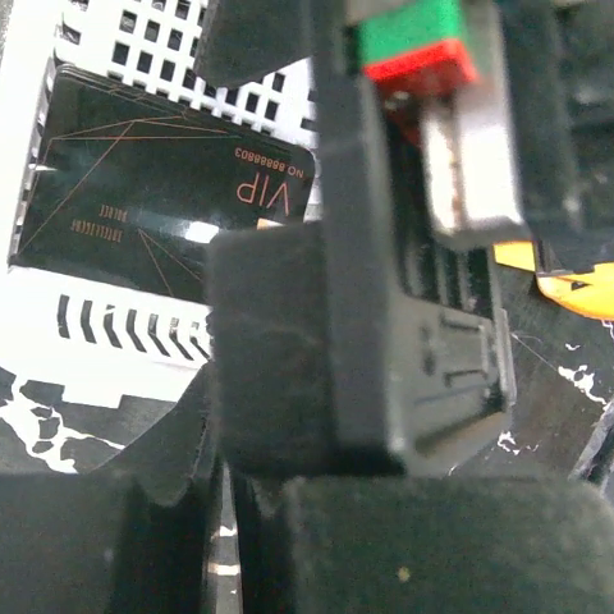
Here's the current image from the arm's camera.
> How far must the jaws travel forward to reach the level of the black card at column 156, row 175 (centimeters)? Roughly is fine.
6
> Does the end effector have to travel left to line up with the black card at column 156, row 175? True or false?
true
